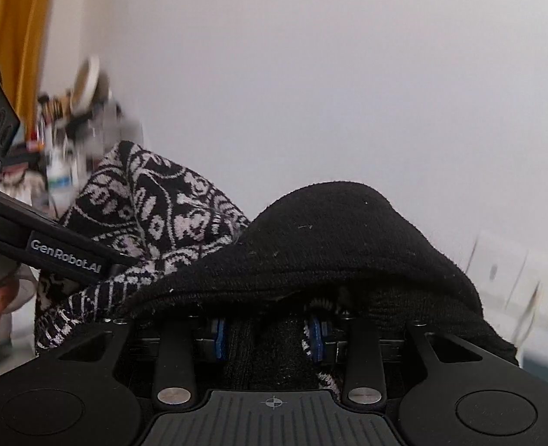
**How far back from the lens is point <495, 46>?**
I'd say 27.7 centimetres.

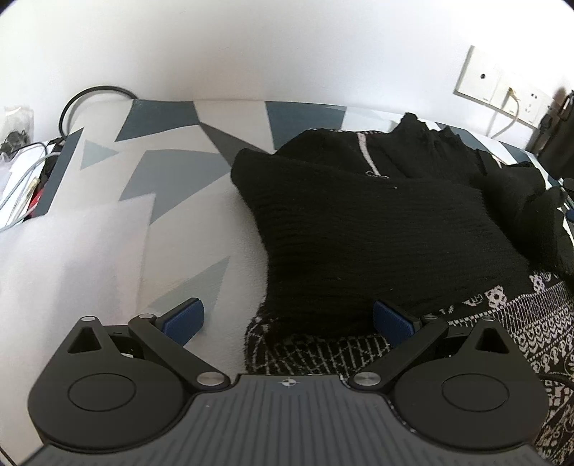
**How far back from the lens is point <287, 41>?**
I'd say 27.1 centimetres.

